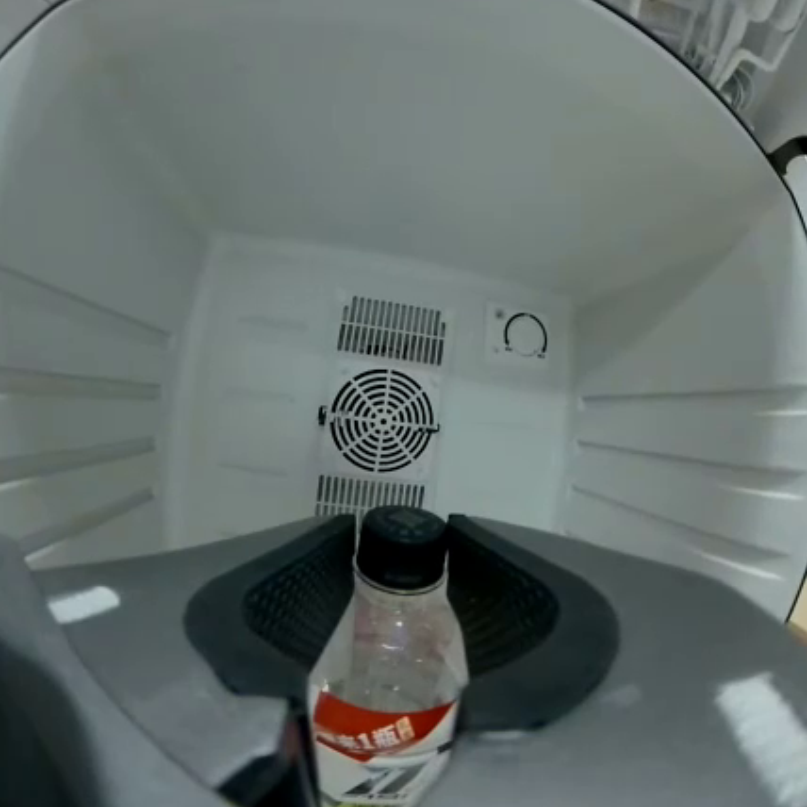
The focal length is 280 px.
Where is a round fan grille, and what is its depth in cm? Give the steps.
Pixel: (381, 417)
Opposite edges: (369, 370), (394, 471)
Size in pixels = √((394 − 369)² + (471 − 370)²) = 104 px
Physical size ≈ 8.5 cm
Distance = focal length × physical size ÷ size in pixels = 280 × 8.5 ÷ 104 = 22.9 cm
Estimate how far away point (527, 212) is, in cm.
15.3
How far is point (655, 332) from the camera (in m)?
0.16
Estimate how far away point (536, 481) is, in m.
0.24
